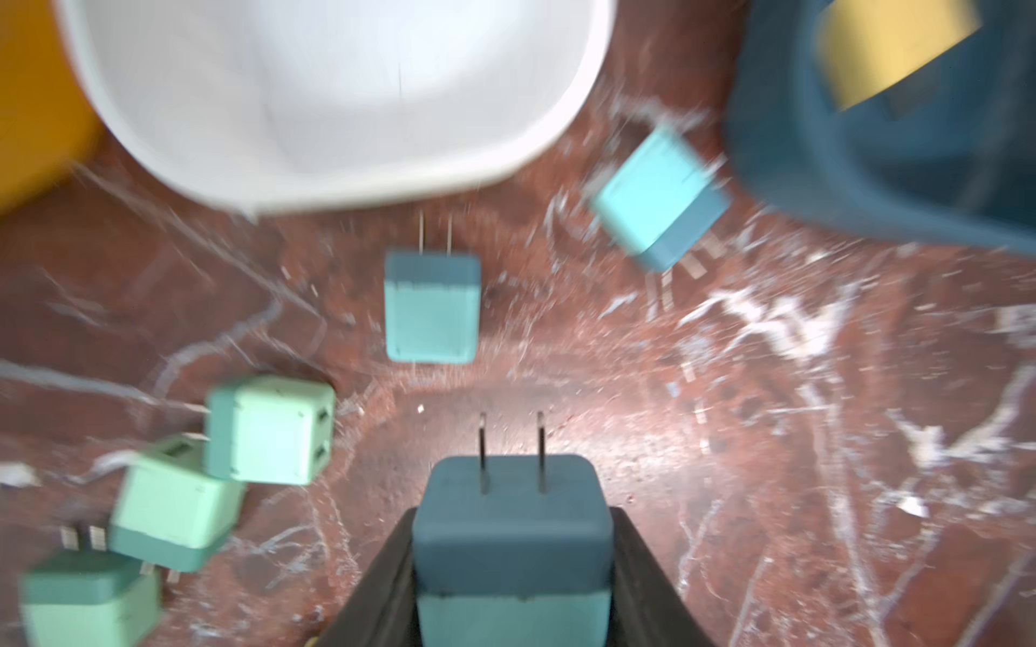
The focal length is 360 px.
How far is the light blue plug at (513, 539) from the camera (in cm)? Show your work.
Real span ≈ 4.0 cm
Edge pixels: (412, 539), (613, 539)
Apparent span = 613 − 412 = 201 px
Depth = focal length × real span ÷ apparent span = 360 × 4.0 ÷ 201 = 7.2 cm
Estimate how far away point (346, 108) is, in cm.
17.0
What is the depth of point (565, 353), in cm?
19.0
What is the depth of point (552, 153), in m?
0.179
